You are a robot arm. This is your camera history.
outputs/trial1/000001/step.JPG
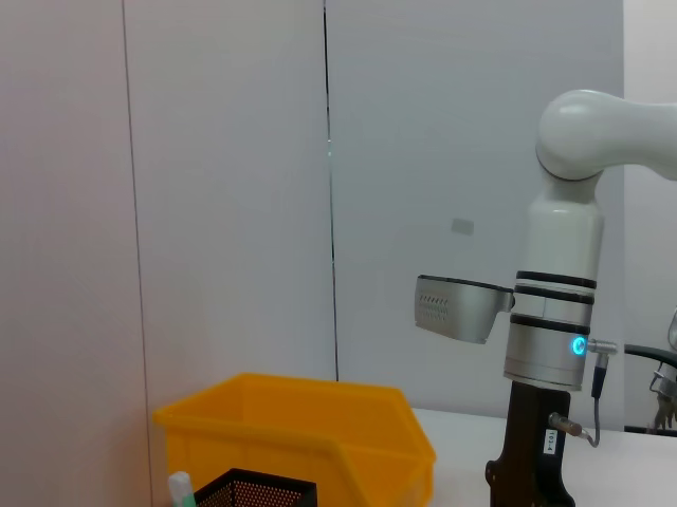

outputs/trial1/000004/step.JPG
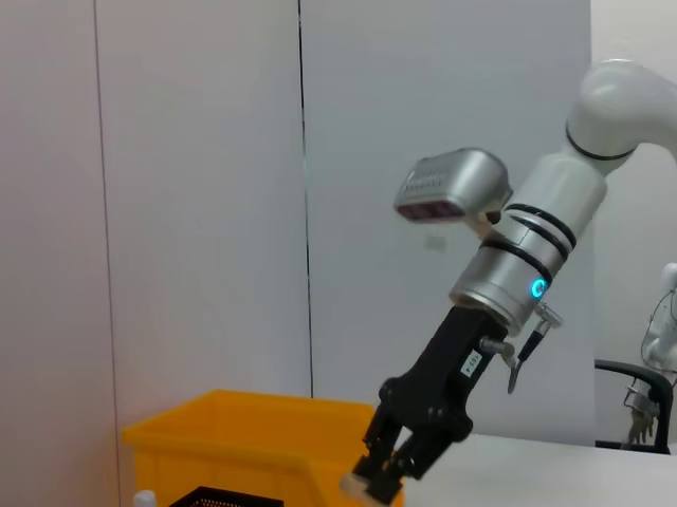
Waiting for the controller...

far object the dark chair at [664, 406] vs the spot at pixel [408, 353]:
The dark chair at [664, 406].
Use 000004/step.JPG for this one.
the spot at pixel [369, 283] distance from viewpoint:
95.4 centimeters.
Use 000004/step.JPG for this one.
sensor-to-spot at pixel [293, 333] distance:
94.9 centimeters.
